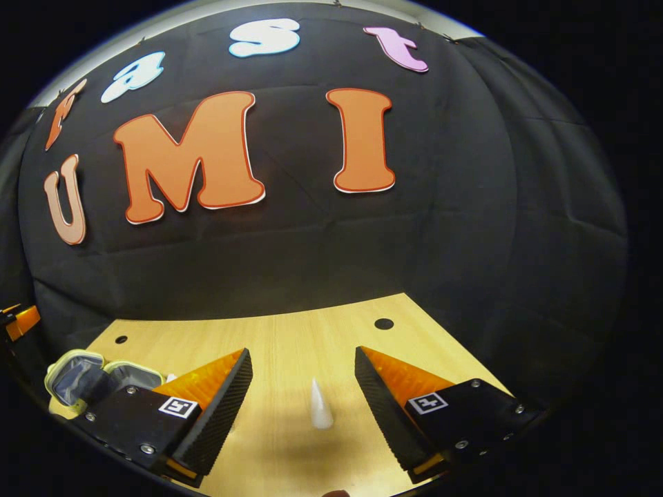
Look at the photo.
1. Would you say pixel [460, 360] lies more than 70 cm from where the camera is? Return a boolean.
false
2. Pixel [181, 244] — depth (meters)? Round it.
0.46 m
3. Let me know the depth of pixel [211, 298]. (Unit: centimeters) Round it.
56 cm
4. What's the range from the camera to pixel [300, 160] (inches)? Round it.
18 in
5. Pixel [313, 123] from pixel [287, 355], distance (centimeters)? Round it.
62 cm
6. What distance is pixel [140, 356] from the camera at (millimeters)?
388 mm
